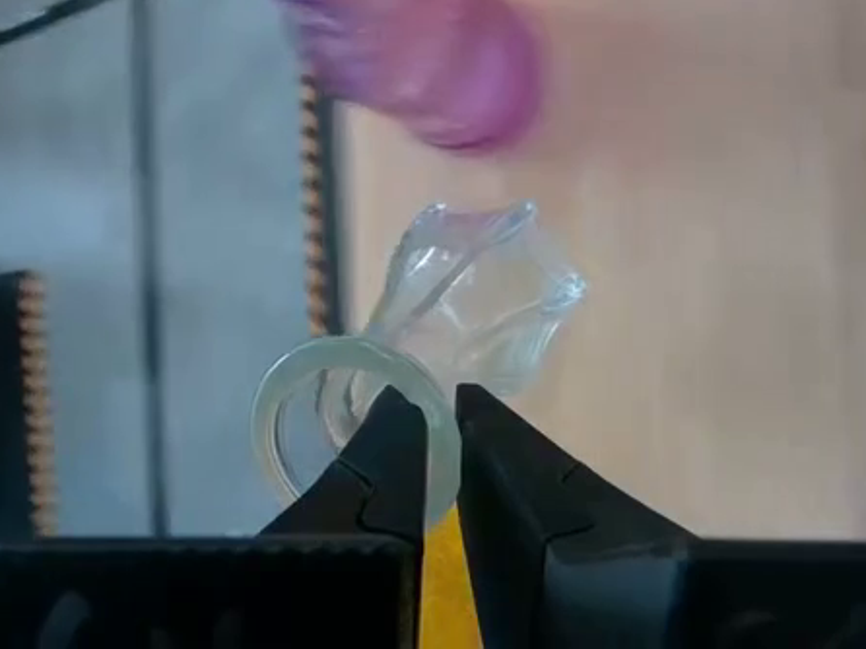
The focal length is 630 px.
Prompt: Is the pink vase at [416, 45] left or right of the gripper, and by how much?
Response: Left 0.2cm.

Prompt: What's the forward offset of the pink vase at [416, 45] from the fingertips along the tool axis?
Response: 10.6cm.

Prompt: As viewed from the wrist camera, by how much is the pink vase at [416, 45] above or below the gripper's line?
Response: Up 6.4cm.

